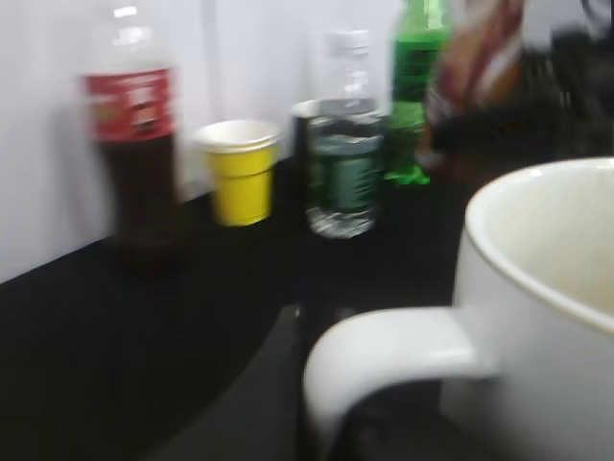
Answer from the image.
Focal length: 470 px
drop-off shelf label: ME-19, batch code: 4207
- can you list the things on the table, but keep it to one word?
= drinkware
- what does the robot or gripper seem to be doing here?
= it seems to be reaching in close to a white mug on a dark table.
- How far into the scene is pixel column 101, row 333, counting from the camera? Answer in inches.
= 12.2
- How much distance separates the camera from pixel column 125, row 196? Answer in inches.
= 13.6
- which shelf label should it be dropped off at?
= it should go to the shelf labelled ME-19.
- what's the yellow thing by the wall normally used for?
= it's a cup, normally used for holding drinks.
- Tell me the distance from the viewpoint to pixel column 209, row 229. Answer in inches.
= 17.3
